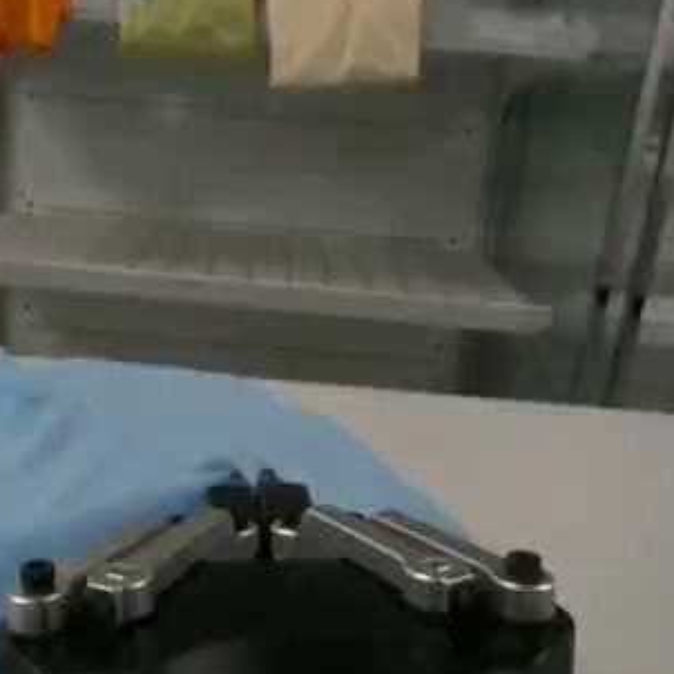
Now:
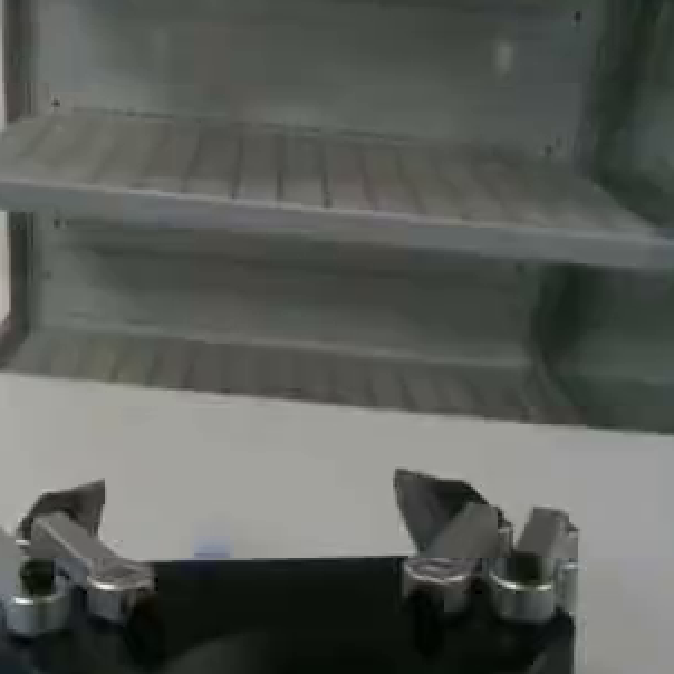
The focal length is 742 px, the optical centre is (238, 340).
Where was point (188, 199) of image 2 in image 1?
[129, 274]
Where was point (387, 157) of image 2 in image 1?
[310, 246]
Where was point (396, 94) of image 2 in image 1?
[320, 196]
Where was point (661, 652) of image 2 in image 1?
[338, 481]
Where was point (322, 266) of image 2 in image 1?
[261, 344]
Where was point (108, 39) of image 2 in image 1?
[75, 151]
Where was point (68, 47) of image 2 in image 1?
[41, 158]
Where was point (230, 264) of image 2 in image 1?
[180, 342]
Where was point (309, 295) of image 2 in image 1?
[250, 370]
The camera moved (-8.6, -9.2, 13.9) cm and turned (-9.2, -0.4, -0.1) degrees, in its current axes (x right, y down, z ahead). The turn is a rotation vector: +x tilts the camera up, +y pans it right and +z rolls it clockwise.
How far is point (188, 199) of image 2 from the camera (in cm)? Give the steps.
Same point in image 1: (129, 274)
Lens distortion: small
Corrected for the turn = (129, 274) rotated by (9.2, 0.4, 0.1) degrees = (132, 151)
Disparity in x = 132 − 188 = -56 px
Pixels from centre = 132 − 238 = -106 px
Depth = (focal length × move right − pixels from centre × move ahead) ÷ disparity = (742 × (-8.6) − (-106) × 13.9) ÷ (-56) = (-6381.2 − (-1473.4)) ÷ (-56) = -4907.8 ÷ (-56) = 87.6 cm
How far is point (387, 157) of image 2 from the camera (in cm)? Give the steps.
Same point in image 1: (310, 246)
Lens distortion: small
Corrected for the turn = (310, 246) rotated by (9.2, 0.4, 0.1) degrees = (318, 121)
Disparity in x = 318 − 387 = -69 px
Pixels from centre = 318 − 238 = 80 px
Depth = (focal length × move right − pixels from centre × move ahead) ÷ disparity = (742 × (-8.6) − 80 × 13.9) ÷ (-69) = (-6381.2 − 1112) ÷ (-69) = -7493.2 ÷ (-69) = 108.6 cm
